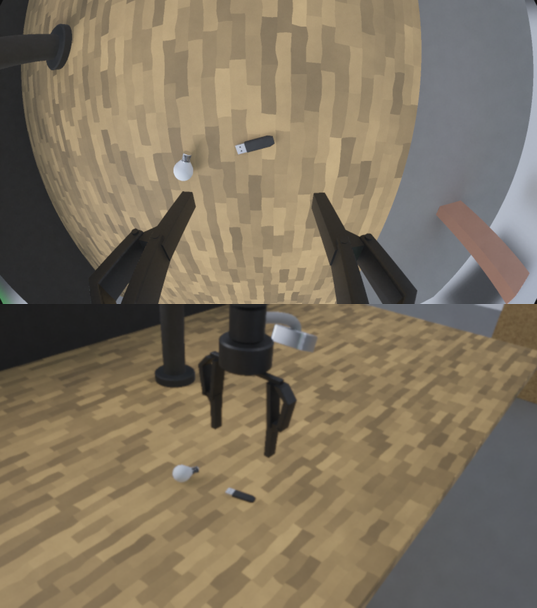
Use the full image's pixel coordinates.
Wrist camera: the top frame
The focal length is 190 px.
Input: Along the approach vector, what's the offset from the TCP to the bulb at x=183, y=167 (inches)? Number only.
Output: 3.6
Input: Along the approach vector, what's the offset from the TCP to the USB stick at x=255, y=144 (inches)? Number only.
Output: 4.1
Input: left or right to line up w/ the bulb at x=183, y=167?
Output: left
